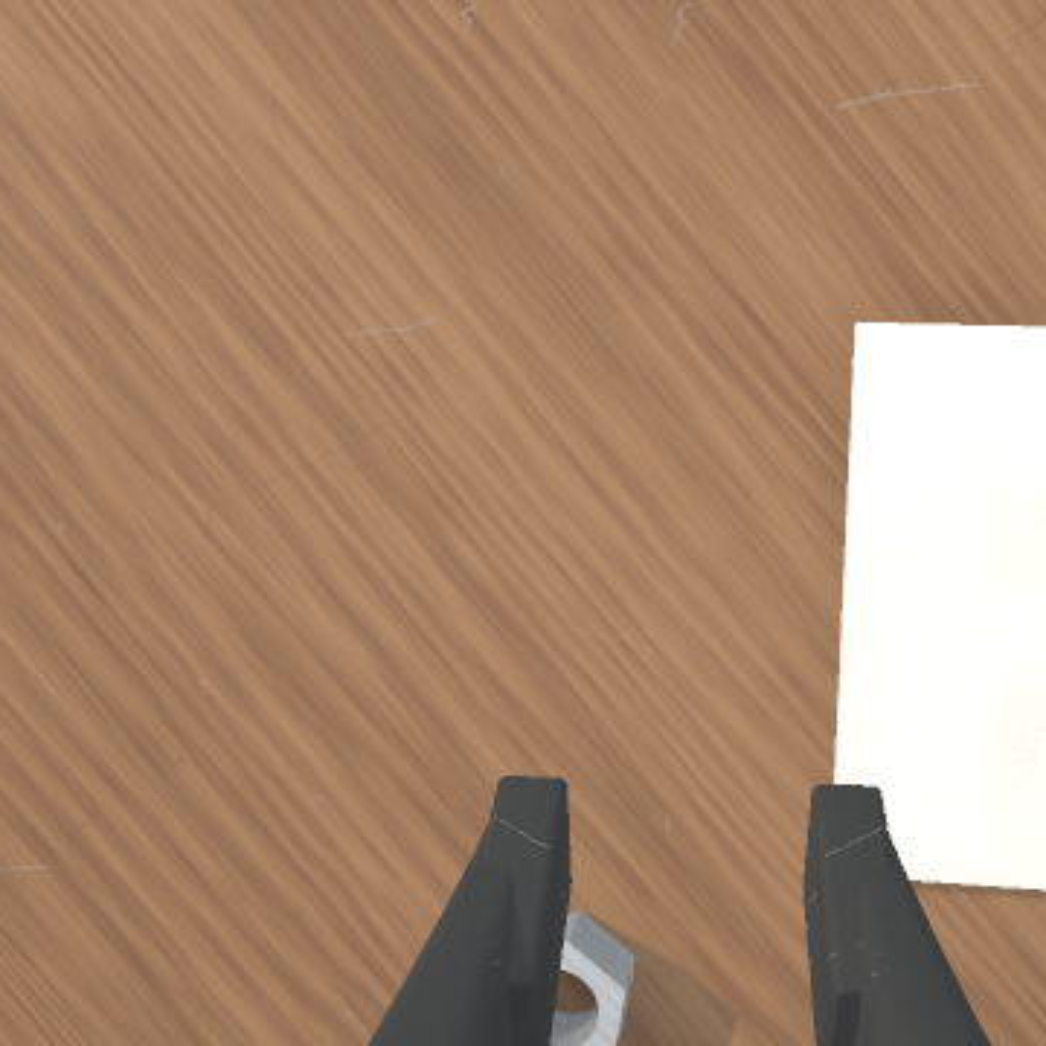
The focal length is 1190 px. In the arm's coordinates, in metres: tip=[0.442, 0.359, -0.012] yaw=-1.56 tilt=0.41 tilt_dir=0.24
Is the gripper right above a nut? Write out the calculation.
Nut: at (605, 977)
Spot straight below the gripper: (724, 704)
Error right in the picture ≈ -0.015 m
Error up in the picture ≈ -0.039 m
Picture right, in the arm's axes = (cos(yaw), sin(yaw)) = (cos(-1.56), sin(-1.56)) = (0.011, -1.000)
Picture up, in the arm's axes = (-sin(yaw), cos(yaw)) = (1.000, 0.011)
Move = error right × picture right + error up × picture up = -0.015 × (0.011, -1.000) + (-0.039) × (1.000, 0.011) = (-0.039, 0.015) m
New position = tip + move = (0.442, 0.359) + (-0.039, 0.015) = (0.403, 0.374) m
Distance to move = √((-0.039)² + 0.015²) = 0.042 m
Lined up (within 0.02 m)? 0.042 ≥ 0.02, so no
